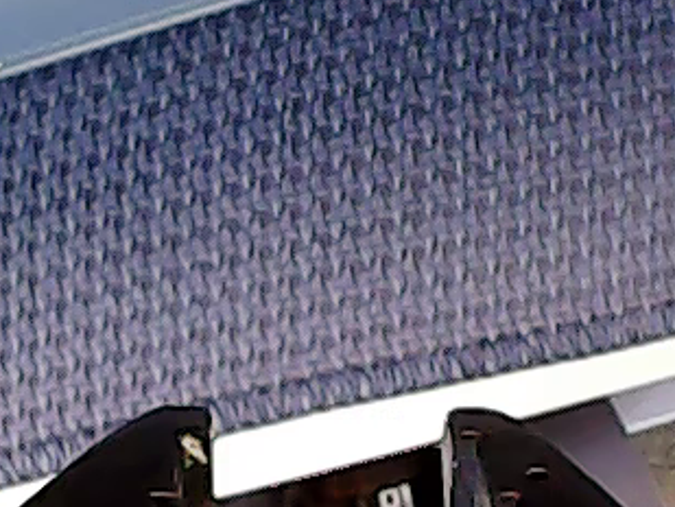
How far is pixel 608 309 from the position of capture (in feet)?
1.035

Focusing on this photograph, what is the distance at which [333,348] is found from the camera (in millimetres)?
317

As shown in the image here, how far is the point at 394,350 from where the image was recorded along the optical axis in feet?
1.041

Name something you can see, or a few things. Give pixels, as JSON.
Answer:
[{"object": "blue carpet strip", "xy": [287, 199]}]

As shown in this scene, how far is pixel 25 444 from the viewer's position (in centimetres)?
32.0

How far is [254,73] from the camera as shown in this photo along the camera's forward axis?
1.011 feet
